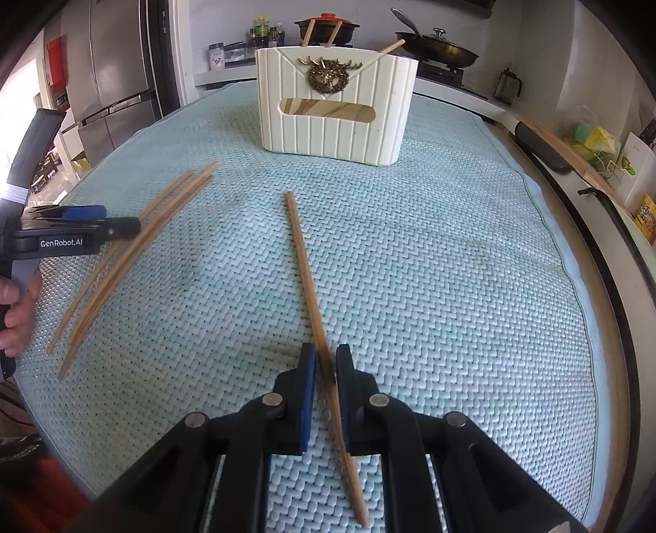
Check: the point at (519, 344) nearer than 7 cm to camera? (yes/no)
No.
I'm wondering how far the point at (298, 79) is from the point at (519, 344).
The distance is about 28.9 cm.
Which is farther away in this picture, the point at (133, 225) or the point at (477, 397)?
the point at (133, 225)
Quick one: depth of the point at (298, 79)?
Depth: 18.0 cm.
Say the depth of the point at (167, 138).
It's 31.4 cm away.
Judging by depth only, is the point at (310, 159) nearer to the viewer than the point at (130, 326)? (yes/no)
No.
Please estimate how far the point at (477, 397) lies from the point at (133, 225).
Best guess: 28.3 cm.
